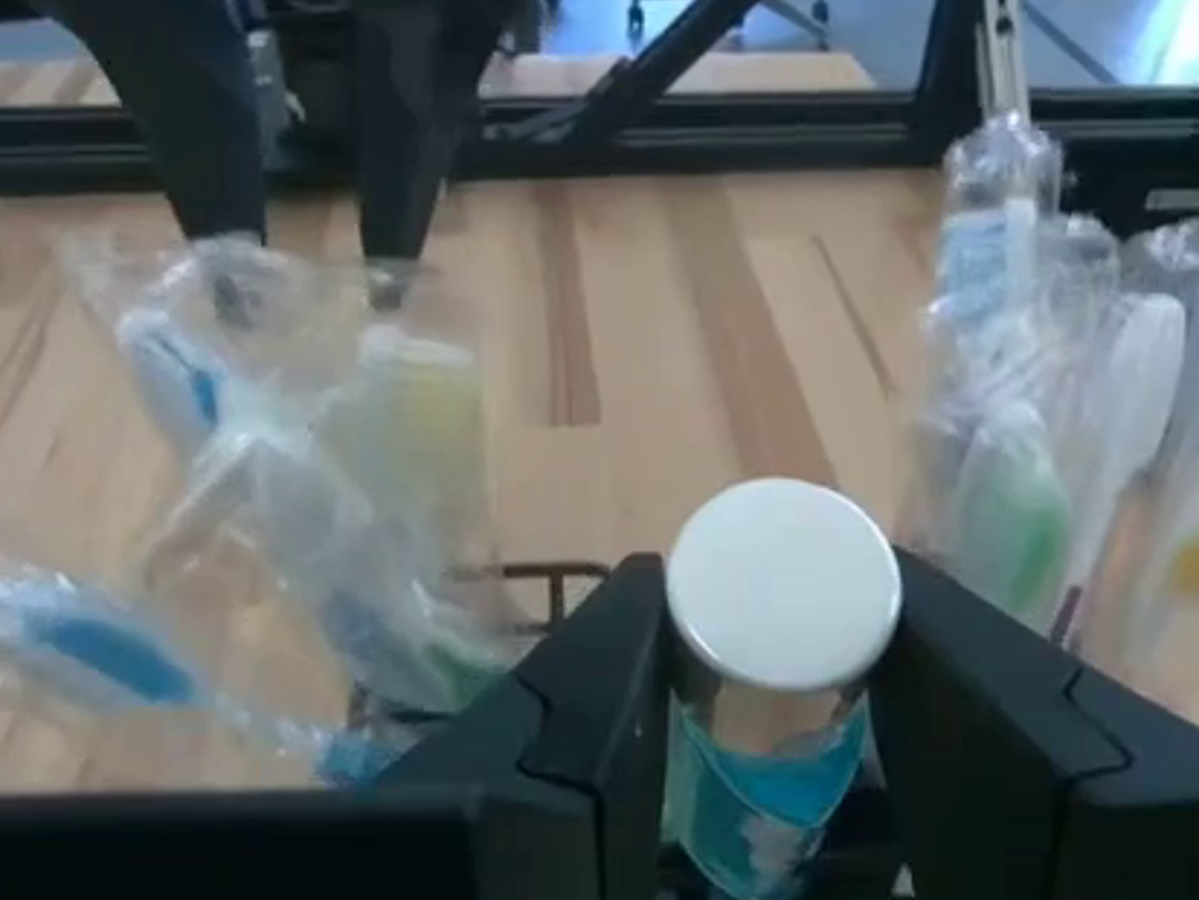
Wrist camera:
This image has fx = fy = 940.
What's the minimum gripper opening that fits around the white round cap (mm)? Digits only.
22
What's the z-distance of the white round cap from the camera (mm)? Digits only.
92
